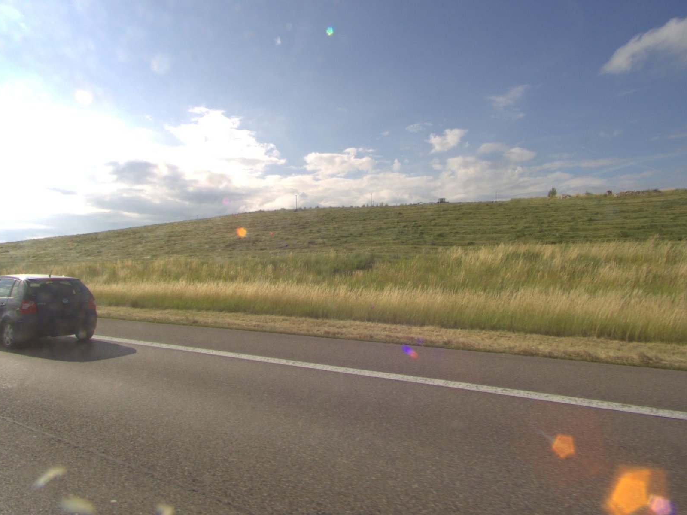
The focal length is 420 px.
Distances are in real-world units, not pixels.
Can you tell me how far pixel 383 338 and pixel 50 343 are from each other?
23.5ft

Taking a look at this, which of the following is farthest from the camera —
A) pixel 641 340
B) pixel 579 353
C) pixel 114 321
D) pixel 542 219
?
pixel 542 219

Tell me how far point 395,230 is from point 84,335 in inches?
1624

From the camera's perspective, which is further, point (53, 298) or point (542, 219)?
point (542, 219)

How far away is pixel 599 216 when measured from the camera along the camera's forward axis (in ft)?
150

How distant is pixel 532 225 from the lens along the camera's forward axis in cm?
4356

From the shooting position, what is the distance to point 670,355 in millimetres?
8381

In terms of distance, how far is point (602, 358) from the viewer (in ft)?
24.9

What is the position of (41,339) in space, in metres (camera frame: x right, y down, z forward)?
(-5.76, 1.51, 7.68)

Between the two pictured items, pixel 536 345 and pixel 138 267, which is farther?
pixel 138 267

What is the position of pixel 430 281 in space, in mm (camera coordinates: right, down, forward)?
(4258, 1139, 20980)

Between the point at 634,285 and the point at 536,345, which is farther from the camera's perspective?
the point at 634,285

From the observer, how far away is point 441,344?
29.1 ft

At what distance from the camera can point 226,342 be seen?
897 centimetres

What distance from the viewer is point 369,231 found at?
49.6 metres

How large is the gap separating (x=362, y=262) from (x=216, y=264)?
44.9 ft

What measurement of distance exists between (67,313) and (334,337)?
5.63 meters

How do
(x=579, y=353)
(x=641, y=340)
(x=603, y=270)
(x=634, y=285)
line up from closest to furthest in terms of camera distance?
(x=579, y=353) → (x=641, y=340) → (x=634, y=285) → (x=603, y=270)

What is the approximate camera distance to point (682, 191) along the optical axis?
66.2 metres

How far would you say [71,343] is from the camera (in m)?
8.35

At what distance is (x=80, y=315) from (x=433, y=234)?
38.7 m

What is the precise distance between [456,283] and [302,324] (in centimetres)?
1068

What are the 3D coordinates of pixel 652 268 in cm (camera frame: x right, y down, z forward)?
(1454, 53, 2084)
